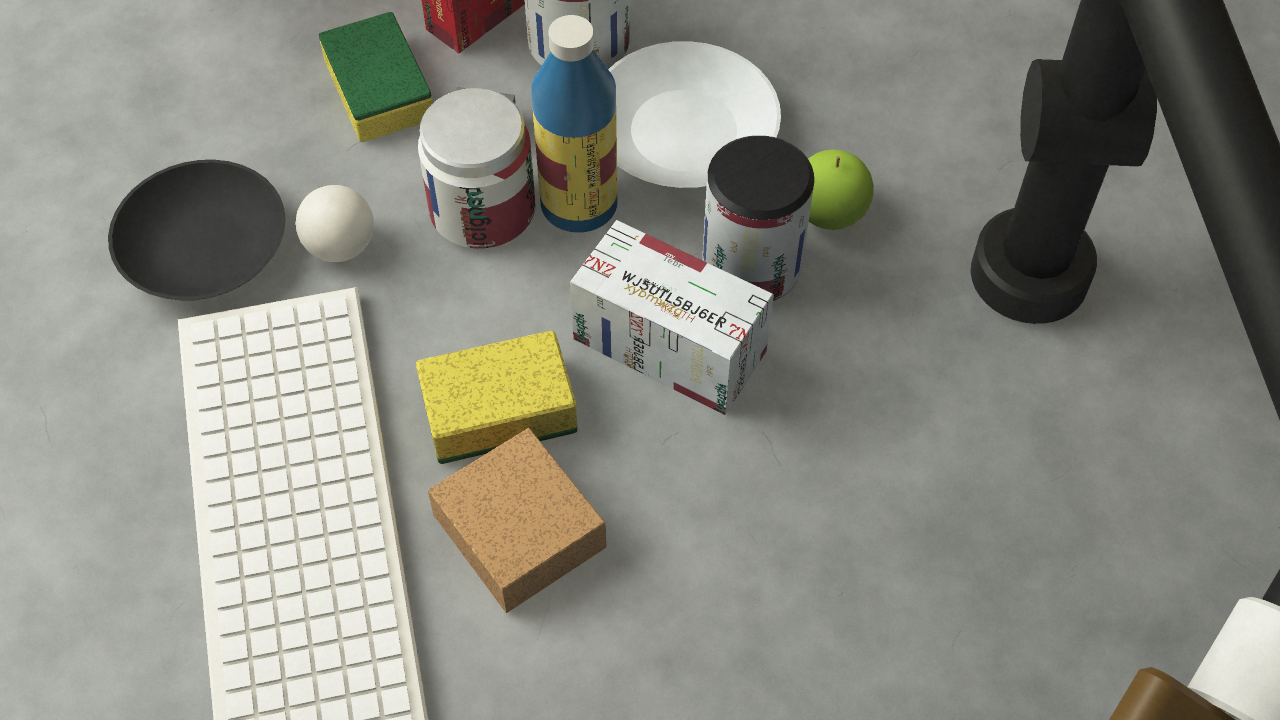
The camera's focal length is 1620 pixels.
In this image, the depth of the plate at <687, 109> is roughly 128.5 centimetres.
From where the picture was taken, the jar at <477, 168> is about 113.6 centimetres away.
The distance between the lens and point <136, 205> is 121.3 centimetres.
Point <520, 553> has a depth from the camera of 104.0 centimetres.
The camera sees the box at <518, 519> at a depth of 105.3 centimetres.
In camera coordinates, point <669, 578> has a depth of 107.2 centimetres.
